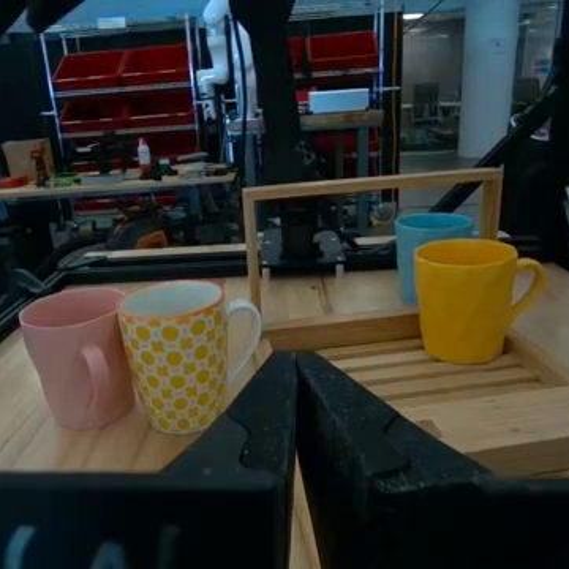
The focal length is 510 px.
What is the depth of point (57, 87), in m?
4.638
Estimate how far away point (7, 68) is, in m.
4.564
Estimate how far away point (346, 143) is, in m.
3.243
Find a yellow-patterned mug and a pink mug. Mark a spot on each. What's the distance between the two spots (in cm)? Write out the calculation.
Yellow-patterned mug: pixel (180, 356), depth ≈ 37.8 cm
Pink mug: pixel (75, 356), depth ≈ 39.4 cm
Offset across the image ≈ 8.4 cm
Depth offset = 39.4 − 37.8 = 1.6 cm
Distance = √(offset across the image² + depth offset²) = √(8.4² + 1.6²) = 8.6 cm
